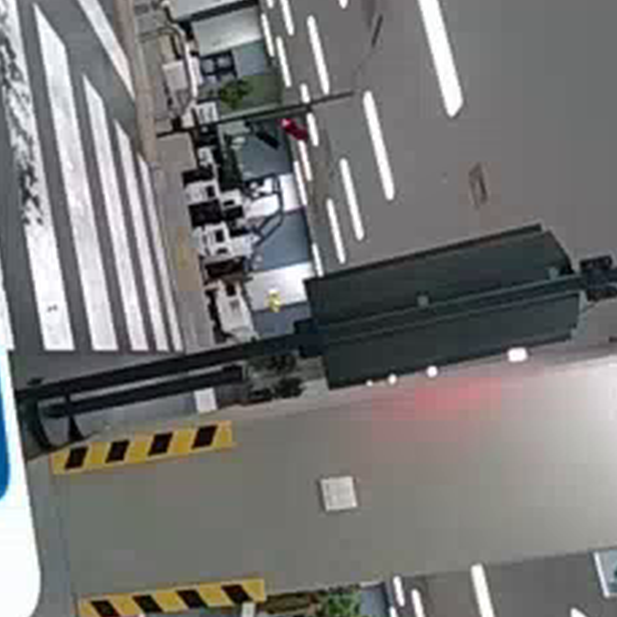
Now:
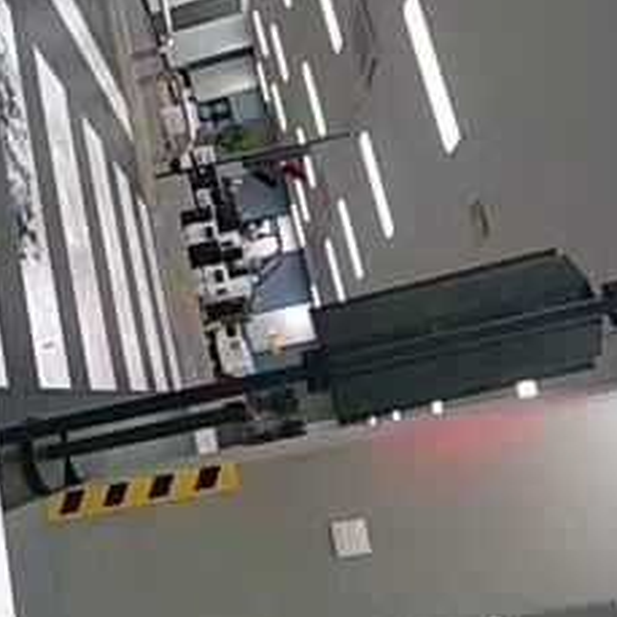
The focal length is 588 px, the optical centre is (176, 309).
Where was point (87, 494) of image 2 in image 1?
[90, 450]
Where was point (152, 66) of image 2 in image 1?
[153, 20]
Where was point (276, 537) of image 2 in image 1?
[268, 492]
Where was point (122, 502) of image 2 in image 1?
[123, 458]
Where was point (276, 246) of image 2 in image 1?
[277, 205]
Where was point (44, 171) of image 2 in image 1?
[46, 133]
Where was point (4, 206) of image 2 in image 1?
[8, 171]
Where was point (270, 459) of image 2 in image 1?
[266, 418]
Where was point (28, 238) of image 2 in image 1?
[31, 203]
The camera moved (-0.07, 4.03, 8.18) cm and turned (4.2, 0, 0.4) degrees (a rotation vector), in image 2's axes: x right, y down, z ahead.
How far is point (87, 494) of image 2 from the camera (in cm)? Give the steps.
Same point in image 1: (90, 450)
Lens distortion: small
With the camera's turn undone = (90, 450) rotated by (-4.2, 0, -0.4) degrees = (89, 497)
Disparity in y = 497 - 494 = 3 px, too small to triangulate
Estimated depth ~ 241.1 cm
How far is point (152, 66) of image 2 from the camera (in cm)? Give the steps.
Same point in image 1: (153, 20)
Lens distortion: small
With the camera's turn undone = (153, 20) rotated by (-4.2, 0, -0.4) degrees = (152, 72)
Disparity in y = 72 - 66 = 6 px, too small to triangulate
Estimated depth ~ 768.4 cm
